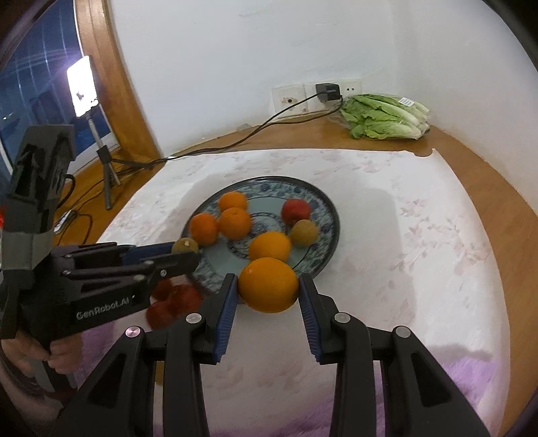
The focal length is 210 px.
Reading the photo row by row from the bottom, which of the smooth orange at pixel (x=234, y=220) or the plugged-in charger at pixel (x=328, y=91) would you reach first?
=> the smooth orange
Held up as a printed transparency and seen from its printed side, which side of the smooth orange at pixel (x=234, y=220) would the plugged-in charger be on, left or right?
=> right
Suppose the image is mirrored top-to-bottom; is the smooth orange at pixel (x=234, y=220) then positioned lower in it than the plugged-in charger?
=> no
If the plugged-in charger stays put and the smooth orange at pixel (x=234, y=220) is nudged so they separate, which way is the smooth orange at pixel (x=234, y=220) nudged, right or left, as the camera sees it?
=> left
